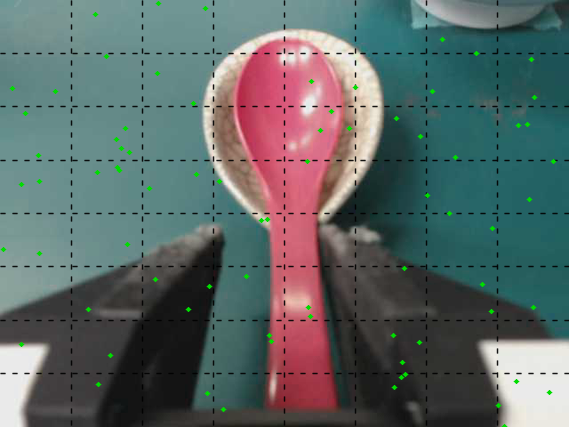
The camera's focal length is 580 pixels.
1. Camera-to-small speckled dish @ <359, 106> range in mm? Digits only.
204
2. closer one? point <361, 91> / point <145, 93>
point <361, 91>
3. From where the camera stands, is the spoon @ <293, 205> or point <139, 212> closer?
spoon @ <293, 205>
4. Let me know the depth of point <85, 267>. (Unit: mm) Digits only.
204
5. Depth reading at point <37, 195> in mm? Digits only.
224
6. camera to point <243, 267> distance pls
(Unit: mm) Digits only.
201
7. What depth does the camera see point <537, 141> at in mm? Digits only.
224
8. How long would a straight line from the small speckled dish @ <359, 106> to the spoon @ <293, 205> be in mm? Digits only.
48
